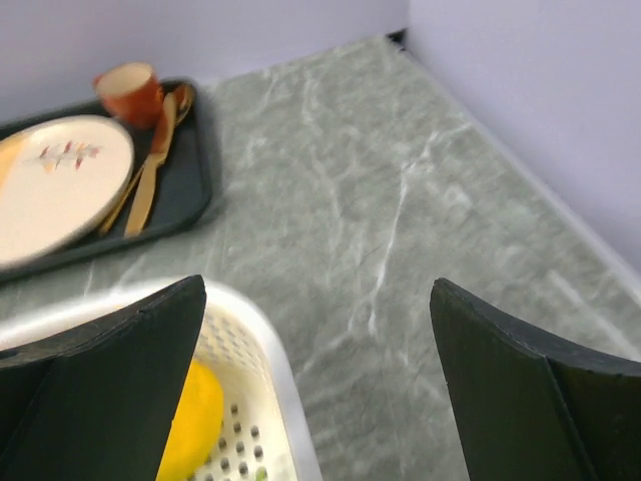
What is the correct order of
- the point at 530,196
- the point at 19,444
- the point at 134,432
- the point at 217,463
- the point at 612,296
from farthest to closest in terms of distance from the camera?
the point at 530,196 > the point at 612,296 > the point at 217,463 > the point at 134,432 > the point at 19,444

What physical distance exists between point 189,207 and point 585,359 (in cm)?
35.4

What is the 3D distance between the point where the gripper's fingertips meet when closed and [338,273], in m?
0.167

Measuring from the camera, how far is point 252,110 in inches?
17.98

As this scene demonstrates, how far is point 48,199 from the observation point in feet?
1.281

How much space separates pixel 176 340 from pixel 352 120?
0.351 meters

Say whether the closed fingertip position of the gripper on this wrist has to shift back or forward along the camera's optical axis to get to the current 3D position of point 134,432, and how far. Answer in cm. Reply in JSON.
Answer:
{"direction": "back", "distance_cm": 5.2}

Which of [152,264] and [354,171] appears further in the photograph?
[354,171]

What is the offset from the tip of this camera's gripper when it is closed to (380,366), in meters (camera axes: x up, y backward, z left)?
(-0.069, -0.119, -0.041)

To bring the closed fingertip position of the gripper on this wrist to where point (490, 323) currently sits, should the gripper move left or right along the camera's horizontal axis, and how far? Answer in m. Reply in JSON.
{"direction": "right", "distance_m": 0.045}

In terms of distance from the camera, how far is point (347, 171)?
381 millimetres

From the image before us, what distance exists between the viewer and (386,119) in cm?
42.2

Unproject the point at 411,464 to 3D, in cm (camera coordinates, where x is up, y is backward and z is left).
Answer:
(-13.4, -23.2, -4.9)

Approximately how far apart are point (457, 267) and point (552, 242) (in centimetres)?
8.0

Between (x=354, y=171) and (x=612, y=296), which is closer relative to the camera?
(x=612, y=296)

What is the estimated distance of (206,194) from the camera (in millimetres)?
350

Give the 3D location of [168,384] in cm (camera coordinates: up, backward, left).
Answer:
(-4.4, -11.8, 4.8)

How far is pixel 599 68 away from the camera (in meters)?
0.292

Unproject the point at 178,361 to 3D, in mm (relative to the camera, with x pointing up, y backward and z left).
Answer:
(-39, -126, 48)

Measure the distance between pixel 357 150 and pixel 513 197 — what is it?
0.153 m

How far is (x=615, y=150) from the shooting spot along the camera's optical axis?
30.3 cm

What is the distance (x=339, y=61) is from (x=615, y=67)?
310 mm

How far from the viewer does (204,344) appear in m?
0.244

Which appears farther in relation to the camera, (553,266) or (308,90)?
(308,90)

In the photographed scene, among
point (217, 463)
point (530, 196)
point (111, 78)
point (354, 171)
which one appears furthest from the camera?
point (111, 78)

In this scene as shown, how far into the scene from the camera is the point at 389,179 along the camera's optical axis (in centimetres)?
37.0

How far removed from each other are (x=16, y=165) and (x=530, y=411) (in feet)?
1.751
